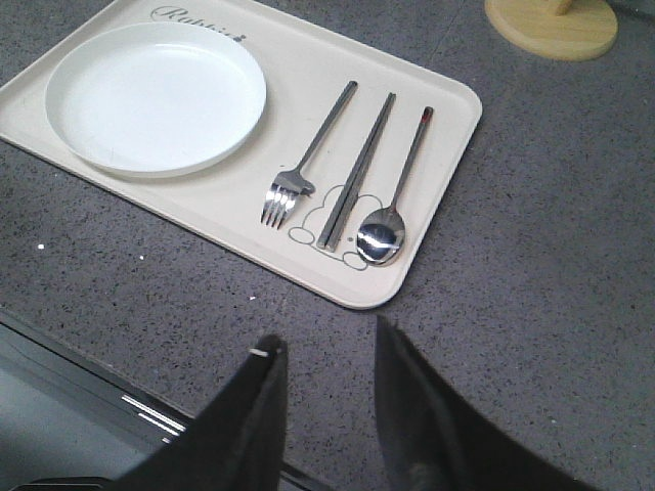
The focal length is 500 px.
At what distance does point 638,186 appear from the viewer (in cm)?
45.3

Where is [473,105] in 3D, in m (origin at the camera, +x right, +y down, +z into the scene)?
(0.141, -0.121, 0.479)

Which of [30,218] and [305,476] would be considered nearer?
[305,476]

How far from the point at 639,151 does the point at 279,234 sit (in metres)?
0.350

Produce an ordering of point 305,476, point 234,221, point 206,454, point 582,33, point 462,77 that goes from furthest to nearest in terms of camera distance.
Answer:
point 582,33
point 462,77
point 234,221
point 305,476
point 206,454

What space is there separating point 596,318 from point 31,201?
17.19 inches

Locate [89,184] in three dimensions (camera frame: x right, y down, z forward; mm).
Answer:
(-187, -39, 403)

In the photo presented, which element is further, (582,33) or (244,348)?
(582,33)

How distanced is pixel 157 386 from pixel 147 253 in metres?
0.100

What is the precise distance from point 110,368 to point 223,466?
0.973 ft

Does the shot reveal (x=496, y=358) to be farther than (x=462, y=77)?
No

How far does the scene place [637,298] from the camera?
0.391m

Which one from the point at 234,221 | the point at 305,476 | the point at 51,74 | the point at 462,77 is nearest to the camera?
the point at 305,476

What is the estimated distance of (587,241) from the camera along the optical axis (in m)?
0.416

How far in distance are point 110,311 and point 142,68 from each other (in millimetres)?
242

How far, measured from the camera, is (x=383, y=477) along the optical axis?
0.309m

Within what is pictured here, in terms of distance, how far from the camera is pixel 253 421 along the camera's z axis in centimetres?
7.8

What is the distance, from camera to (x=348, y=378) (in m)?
0.339

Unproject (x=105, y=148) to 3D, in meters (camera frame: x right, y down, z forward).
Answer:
(-0.180, -0.070, 0.418)

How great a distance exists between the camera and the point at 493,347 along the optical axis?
359 millimetres

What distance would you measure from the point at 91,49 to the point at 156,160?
0.456 feet

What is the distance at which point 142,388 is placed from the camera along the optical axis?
0.324m

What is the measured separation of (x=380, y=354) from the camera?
108 millimetres
